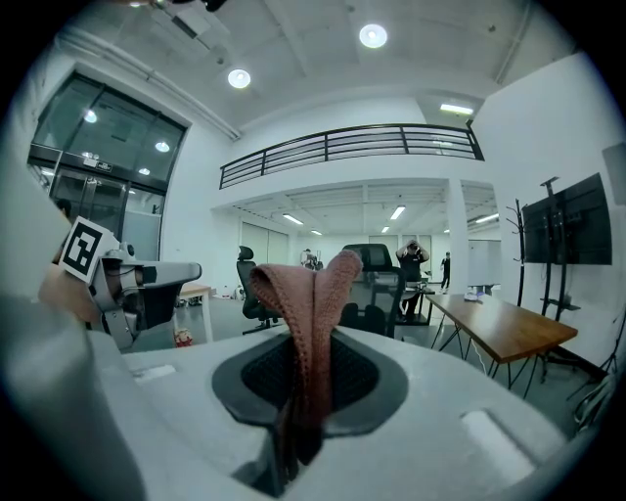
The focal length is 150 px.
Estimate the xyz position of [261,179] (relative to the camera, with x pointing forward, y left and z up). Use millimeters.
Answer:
(2785, 1090, 1526)

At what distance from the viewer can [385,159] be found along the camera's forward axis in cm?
201.4

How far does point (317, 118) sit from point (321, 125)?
28.7 cm

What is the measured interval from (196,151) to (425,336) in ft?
19.336

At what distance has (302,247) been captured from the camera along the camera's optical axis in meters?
5.990

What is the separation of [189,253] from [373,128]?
4.817 metres

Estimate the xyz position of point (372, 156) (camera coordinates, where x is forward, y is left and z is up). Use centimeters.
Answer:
(208.0, -94.5, 159.1)

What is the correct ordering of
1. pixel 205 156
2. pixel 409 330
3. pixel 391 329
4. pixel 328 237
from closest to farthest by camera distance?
pixel 391 329 → pixel 409 330 → pixel 205 156 → pixel 328 237

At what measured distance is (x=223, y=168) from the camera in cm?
349.3

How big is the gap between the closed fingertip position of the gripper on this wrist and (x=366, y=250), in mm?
892

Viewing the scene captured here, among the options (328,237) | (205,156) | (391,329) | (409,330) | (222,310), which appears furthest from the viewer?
(328,237)

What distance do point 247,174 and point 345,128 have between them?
7.893 ft

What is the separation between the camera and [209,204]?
3.347 meters

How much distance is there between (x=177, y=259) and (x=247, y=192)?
2221 millimetres

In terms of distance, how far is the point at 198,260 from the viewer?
10.250 ft

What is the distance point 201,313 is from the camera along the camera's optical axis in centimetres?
220.3

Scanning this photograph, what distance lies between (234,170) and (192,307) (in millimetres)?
3451

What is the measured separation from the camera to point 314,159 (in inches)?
104.21

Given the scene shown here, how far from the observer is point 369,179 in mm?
2140

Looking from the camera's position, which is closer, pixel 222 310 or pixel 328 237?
pixel 222 310

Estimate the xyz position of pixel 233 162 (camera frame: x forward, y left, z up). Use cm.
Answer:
(332.7, 217.6, 242.9)

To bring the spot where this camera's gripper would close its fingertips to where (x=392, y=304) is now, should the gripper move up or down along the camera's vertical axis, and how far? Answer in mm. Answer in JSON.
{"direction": "down", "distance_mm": 260}

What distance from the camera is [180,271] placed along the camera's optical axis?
15.6 cm

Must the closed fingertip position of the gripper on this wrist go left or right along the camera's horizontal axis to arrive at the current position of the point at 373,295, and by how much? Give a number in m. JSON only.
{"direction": "right", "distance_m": 0.375}

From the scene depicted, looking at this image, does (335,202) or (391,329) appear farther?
(335,202)

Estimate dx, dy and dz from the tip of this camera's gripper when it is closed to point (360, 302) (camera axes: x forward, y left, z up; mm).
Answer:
(783, -298, -261)
